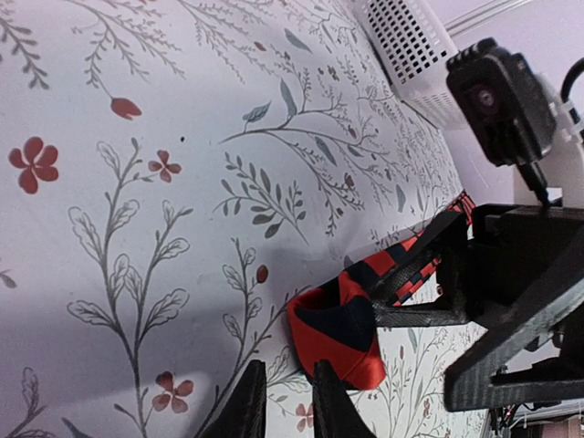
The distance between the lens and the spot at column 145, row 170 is 3.8 inches.
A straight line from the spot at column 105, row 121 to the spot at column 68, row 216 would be 1.4 inches long.
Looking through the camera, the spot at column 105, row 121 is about 3.5 inches away.
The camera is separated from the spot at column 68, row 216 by 2.9 inches.
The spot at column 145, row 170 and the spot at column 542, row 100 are 6.0 inches apart.
